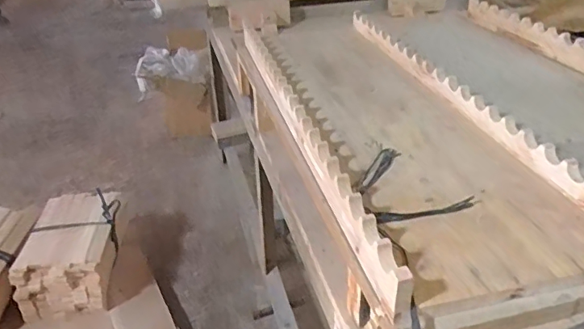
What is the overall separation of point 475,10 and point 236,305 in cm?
128.1

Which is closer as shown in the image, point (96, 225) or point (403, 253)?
point (403, 253)

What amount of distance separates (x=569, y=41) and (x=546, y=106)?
0.931 ft

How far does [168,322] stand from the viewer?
1563 millimetres

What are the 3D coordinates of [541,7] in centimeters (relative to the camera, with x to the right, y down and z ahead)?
(77.4, -48.5, 155.1)

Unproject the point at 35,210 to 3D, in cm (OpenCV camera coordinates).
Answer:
(-85.3, 15.3, 167.6)

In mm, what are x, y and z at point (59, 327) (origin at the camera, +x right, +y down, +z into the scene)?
(-724, 507, 1570)

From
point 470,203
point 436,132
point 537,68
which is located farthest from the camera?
point 537,68

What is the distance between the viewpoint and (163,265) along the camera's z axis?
6.458ft

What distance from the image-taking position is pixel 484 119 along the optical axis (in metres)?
0.90

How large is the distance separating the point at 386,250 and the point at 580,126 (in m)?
0.62

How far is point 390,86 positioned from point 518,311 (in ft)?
2.00

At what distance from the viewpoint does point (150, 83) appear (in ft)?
9.31

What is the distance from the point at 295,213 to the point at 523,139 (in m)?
0.46

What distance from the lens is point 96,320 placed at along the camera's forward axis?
1592 mm

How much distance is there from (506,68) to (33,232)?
1.45 m

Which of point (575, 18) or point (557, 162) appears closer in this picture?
point (557, 162)

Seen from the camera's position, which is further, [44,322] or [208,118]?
[208,118]

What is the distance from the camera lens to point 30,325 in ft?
5.11

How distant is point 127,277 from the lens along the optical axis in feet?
6.09

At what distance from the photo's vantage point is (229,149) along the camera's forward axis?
2556mm

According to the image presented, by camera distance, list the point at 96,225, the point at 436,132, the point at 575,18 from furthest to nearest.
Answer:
the point at 96,225 > the point at 575,18 > the point at 436,132

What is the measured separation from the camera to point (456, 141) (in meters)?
0.87
